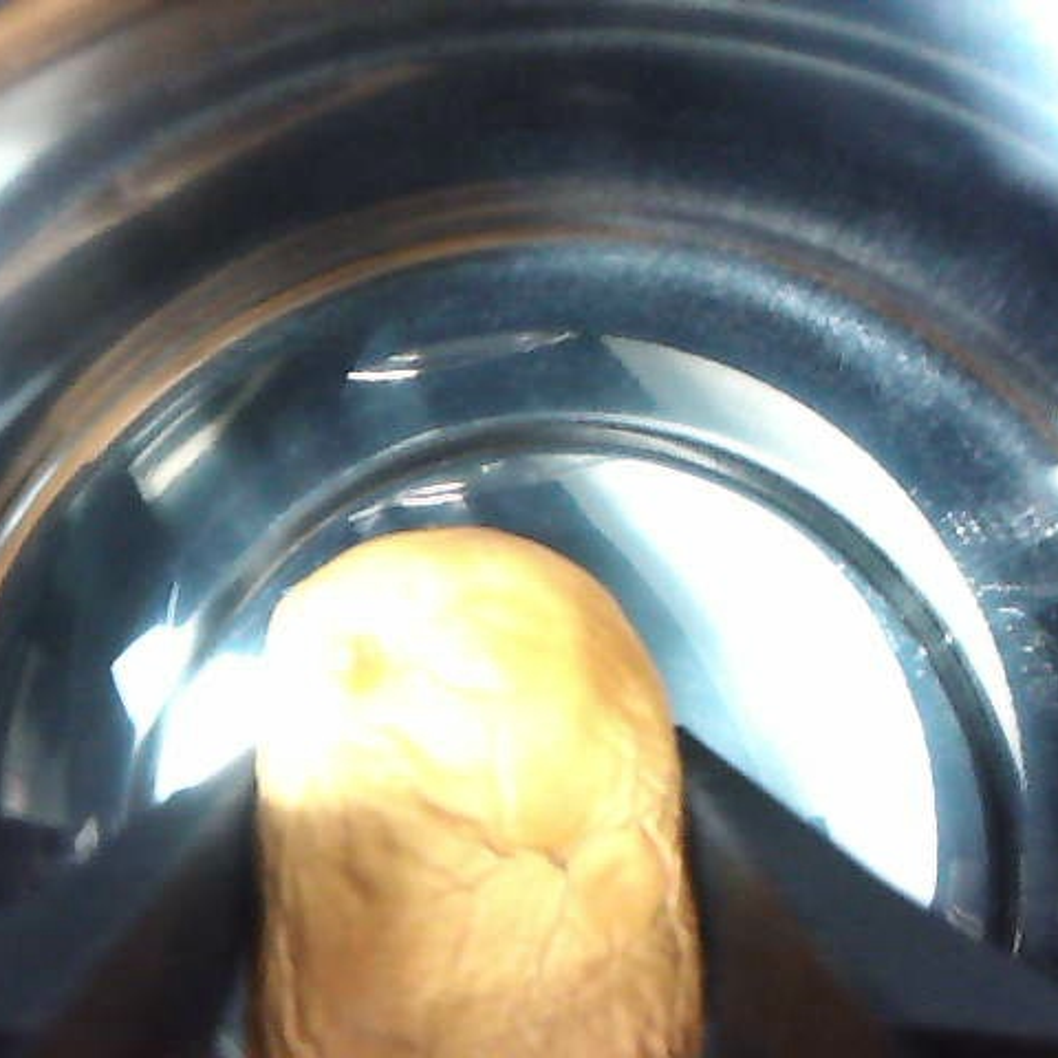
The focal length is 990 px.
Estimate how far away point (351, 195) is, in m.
0.126
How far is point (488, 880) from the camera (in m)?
0.091
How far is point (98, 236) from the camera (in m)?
0.117
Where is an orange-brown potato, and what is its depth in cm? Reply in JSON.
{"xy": [479, 796], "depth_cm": 9.3}
